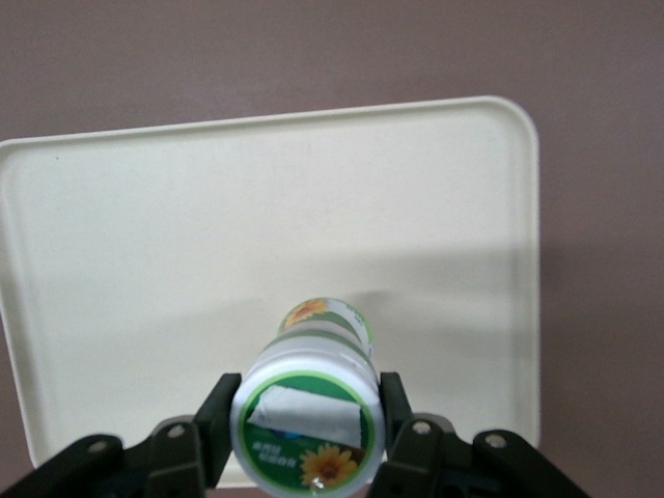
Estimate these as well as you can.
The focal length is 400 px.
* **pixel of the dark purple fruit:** No dark purple fruit in this image
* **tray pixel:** (x=156, y=238)
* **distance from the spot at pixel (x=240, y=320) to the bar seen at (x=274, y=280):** Not in view
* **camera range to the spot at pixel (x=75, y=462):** 9 cm
